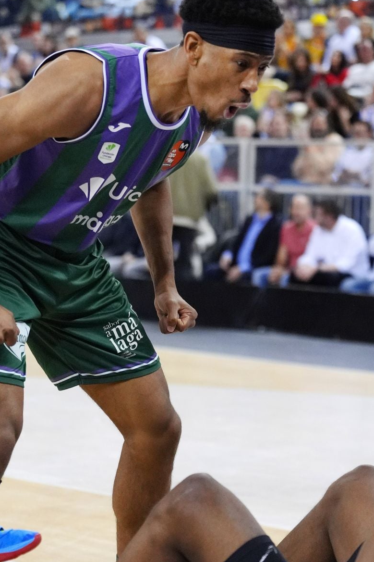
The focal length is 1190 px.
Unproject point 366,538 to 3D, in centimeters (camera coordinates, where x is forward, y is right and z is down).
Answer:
(212, 32, 46)

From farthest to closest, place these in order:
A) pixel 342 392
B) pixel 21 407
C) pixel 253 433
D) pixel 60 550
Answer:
pixel 342 392 → pixel 253 433 → pixel 60 550 → pixel 21 407

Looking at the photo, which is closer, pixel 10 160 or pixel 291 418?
pixel 10 160

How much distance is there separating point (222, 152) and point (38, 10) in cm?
665

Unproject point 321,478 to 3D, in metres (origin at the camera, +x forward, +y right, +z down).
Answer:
(5.26, 0.60, 0.87)

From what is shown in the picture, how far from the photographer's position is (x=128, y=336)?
308cm

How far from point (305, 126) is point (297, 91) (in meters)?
1.11

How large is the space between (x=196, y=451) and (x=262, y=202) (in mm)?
5953

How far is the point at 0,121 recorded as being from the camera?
2.62 metres

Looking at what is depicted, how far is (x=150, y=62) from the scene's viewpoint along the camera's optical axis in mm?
2836

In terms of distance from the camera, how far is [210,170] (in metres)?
11.6

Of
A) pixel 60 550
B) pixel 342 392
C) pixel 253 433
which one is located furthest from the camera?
pixel 342 392

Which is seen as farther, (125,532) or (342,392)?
(342,392)

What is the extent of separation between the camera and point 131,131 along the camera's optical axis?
9.16ft

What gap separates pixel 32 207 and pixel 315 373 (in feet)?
19.1

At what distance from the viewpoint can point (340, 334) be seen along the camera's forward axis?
10772mm

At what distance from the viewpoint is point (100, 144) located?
2783 millimetres

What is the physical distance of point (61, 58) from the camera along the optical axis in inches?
107

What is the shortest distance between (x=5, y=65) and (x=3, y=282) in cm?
1438

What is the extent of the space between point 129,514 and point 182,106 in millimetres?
1096

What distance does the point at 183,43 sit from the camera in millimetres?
2742

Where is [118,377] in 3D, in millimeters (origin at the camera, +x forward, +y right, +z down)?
(3045, -175, 247)

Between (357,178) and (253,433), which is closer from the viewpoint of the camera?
(253,433)
